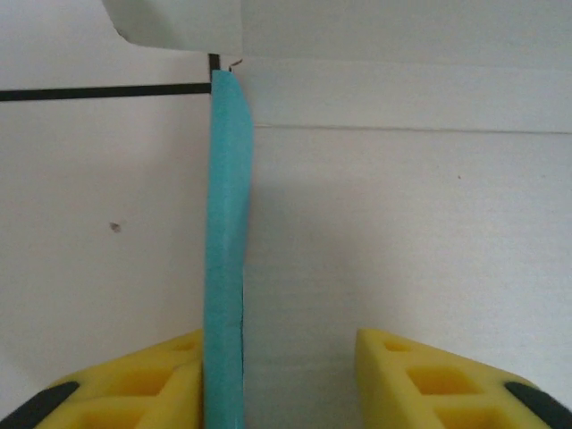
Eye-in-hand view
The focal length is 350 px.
The scene depth at the spot at pixel (413, 376) is 6.9 cm.
The spot at pixel (397, 189) sits 11.5 cm from the camera.
The actual distance between the spot at pixel (259, 196) and the spot at pixel (413, 376) is close to 6.5 cm.
